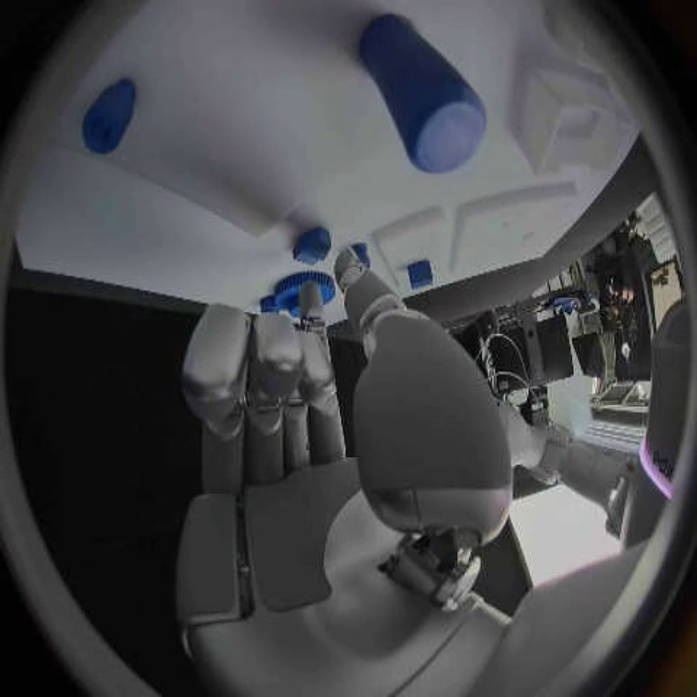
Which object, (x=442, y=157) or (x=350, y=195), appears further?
(x=350, y=195)

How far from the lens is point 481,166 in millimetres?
82

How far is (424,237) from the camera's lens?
0.137 m

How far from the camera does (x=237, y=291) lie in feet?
0.561

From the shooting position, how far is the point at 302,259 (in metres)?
0.126

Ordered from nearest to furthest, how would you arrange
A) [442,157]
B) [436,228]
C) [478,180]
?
[442,157] < [478,180] < [436,228]

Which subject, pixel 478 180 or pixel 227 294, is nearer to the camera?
pixel 478 180

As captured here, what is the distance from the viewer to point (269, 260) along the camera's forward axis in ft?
0.470

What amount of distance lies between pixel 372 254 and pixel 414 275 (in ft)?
0.139

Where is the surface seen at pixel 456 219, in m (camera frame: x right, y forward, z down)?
(0.088, 0.126, -0.080)

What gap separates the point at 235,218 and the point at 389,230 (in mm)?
103

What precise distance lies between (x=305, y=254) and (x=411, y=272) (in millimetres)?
101

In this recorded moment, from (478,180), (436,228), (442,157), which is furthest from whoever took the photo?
(436,228)

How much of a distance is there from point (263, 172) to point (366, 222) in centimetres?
8.1

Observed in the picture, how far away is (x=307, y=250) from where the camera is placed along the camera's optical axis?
122 mm

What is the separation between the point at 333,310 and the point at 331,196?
0.603ft

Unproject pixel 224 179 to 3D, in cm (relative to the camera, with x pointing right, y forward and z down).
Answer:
(-4.8, 5.9, -5.5)

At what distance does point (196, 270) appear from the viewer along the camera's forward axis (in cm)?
12.3

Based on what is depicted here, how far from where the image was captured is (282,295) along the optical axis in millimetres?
173

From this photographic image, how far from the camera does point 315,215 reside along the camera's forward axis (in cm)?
11.2

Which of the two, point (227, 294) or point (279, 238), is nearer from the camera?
point (279, 238)

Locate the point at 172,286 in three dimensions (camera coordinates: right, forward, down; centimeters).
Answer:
(-14.6, 12.6, -4.2)
